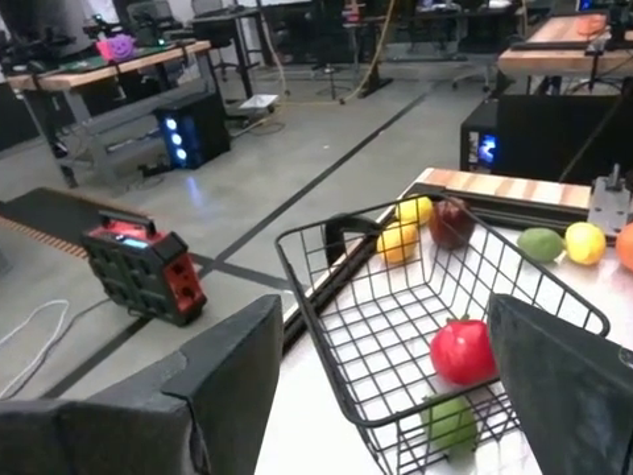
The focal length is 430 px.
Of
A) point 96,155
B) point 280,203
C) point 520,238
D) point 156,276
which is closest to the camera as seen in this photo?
point 520,238

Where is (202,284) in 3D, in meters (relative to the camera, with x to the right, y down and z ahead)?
(-0.563, 0.234, 2.167)

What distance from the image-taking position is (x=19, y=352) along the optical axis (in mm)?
1954

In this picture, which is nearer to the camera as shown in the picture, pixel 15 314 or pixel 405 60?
pixel 15 314

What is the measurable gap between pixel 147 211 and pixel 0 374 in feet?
4.550

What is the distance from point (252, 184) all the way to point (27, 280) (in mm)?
1480

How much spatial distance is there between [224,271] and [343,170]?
1288 mm

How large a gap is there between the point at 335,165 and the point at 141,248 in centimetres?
182.1

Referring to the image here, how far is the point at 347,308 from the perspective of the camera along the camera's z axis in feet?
1.844

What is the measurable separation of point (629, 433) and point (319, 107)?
476.9cm

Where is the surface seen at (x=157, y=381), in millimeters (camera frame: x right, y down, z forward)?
(-23, 21, 64)

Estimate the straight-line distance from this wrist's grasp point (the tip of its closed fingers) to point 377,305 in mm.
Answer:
459

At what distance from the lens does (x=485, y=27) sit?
4.341 meters

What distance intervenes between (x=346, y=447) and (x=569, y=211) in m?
0.513

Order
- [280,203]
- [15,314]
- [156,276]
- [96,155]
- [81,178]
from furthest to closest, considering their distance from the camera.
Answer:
1. [81,178]
2. [96,155]
3. [280,203]
4. [15,314]
5. [156,276]

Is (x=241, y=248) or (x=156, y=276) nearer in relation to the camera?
(x=156, y=276)

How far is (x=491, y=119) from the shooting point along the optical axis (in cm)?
216.4

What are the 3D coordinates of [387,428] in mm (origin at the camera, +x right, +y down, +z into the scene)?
(69, 186, 410)

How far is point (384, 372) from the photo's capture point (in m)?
0.463

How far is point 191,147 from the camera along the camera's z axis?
138.14 inches

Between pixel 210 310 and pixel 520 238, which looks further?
pixel 210 310

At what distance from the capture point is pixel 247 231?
2570 mm

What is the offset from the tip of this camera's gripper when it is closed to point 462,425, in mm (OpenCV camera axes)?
(105, 138, 241)

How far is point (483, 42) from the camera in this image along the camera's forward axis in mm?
4447

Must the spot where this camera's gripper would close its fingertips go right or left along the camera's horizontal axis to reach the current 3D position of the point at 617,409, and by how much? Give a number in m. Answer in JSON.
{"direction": "right", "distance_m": 0.027}

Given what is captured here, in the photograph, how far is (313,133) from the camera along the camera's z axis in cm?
394.2

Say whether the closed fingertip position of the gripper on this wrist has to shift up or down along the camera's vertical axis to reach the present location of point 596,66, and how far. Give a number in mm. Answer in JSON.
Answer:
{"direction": "up", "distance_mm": 679}
